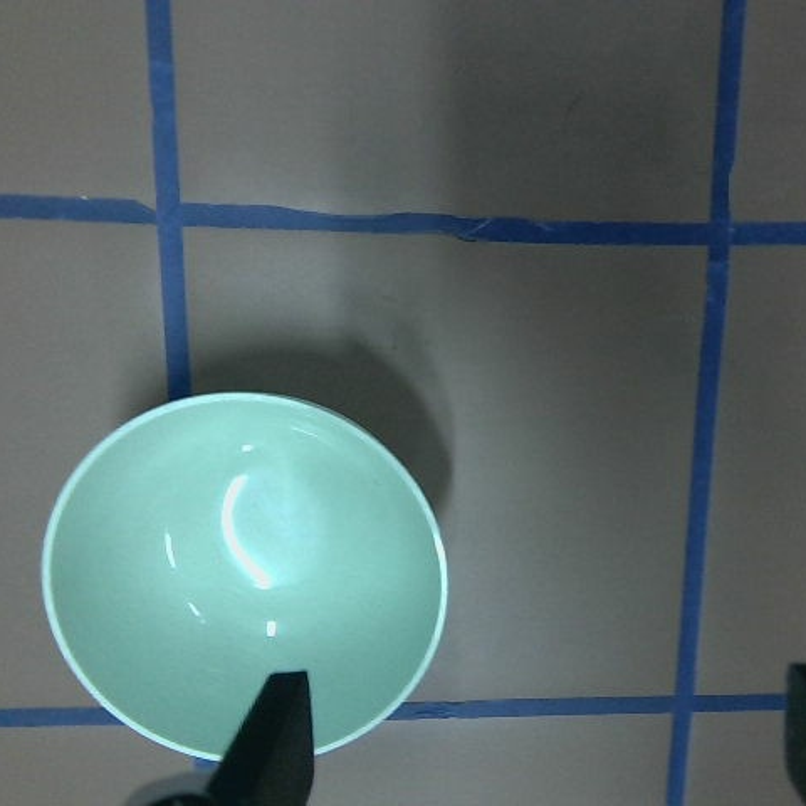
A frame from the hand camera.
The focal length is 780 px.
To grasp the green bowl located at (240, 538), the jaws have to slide left.
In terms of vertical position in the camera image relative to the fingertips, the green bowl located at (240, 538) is further up.
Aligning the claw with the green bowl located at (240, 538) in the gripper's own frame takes 126 mm to the left and 26 mm down.
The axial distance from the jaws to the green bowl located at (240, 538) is 197 mm.
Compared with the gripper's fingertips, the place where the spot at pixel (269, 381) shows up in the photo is higher.
